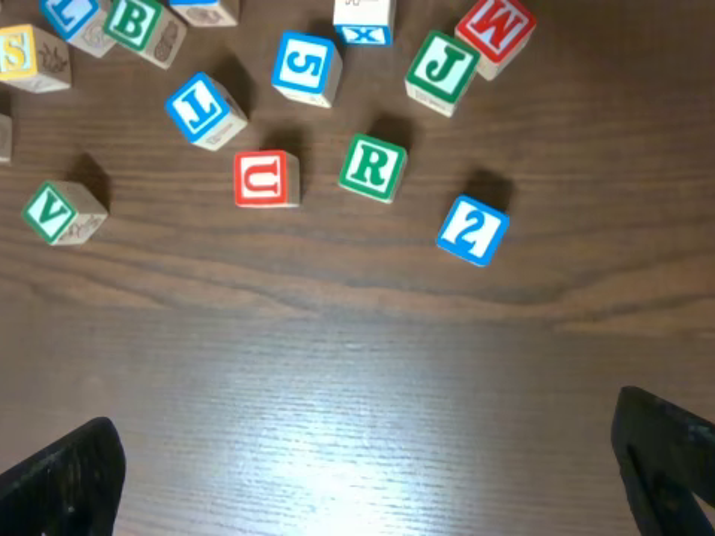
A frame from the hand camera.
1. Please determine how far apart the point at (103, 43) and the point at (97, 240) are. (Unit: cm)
12.6
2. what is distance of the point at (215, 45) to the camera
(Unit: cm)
29.9
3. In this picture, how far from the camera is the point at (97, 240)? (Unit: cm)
32.2
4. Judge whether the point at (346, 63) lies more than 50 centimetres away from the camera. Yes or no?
no
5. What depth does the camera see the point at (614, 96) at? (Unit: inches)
10.6
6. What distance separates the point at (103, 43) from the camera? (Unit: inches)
11.8
